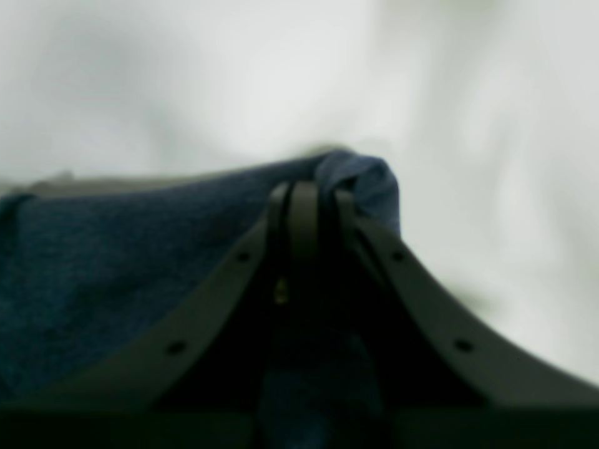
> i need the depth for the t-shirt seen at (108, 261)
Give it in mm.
120 millimeters
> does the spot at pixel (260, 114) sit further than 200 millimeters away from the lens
No
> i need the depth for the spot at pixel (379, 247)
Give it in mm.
86 millimeters
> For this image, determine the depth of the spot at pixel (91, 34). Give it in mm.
135 millimeters
